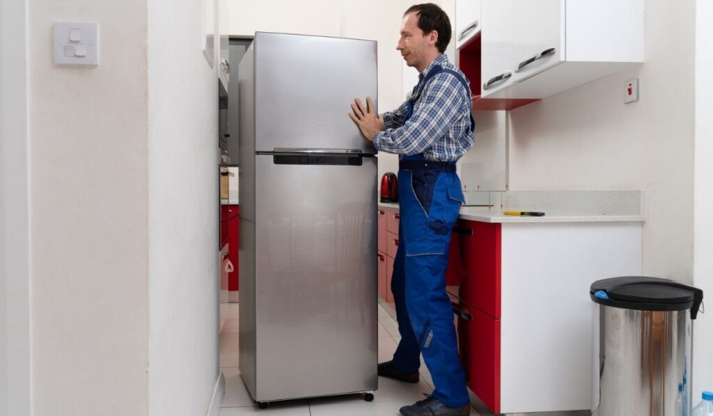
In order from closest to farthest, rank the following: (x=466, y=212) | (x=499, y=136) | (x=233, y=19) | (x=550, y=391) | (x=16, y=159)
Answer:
(x=16, y=159) < (x=550, y=391) < (x=466, y=212) < (x=499, y=136) < (x=233, y=19)

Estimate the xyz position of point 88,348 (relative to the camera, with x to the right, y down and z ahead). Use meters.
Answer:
(-0.56, 0.29, 1.20)

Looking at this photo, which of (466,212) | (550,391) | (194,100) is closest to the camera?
(194,100)

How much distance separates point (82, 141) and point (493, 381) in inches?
65.2

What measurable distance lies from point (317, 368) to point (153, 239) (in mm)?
1390

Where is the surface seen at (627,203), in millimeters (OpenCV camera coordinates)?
(1082, -19, 2271)

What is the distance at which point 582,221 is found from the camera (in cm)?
217

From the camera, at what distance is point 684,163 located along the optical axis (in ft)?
6.53

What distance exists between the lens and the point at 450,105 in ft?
7.50

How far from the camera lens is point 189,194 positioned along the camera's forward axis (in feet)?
5.59

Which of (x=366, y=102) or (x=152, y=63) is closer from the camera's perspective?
(x=152, y=63)

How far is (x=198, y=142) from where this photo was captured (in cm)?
191

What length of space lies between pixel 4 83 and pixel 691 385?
81.8 inches

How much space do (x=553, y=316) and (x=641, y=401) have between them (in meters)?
0.44

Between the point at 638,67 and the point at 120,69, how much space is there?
1934mm

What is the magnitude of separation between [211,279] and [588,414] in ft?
5.23

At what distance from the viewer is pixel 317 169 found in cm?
245

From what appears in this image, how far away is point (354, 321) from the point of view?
2.51m

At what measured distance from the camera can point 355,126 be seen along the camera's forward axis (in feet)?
8.17

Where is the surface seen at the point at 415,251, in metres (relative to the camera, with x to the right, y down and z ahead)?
(0.24, 0.18, 2.31)

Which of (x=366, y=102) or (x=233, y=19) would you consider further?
(x=233, y=19)

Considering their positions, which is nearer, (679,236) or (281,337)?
(679,236)

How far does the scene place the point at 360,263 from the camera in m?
2.52
